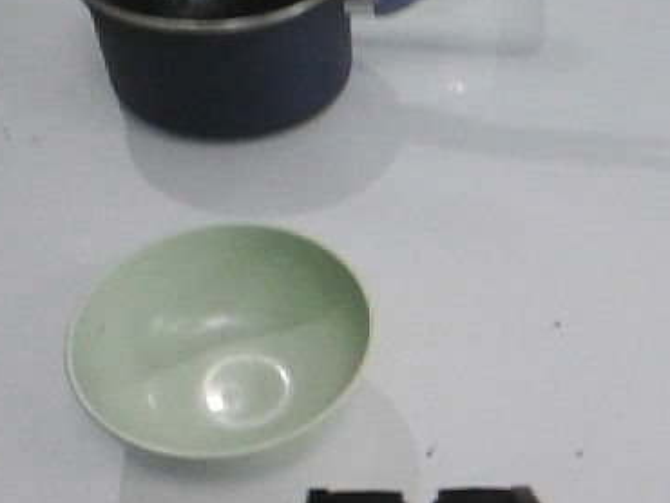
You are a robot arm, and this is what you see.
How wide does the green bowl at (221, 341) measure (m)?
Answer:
Side to side, the width of the green bowl at (221, 341) is about 0.134 m.
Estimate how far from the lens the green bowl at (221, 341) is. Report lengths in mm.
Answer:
In this image, the depth of the green bowl at (221, 341) is roughly 467 mm.
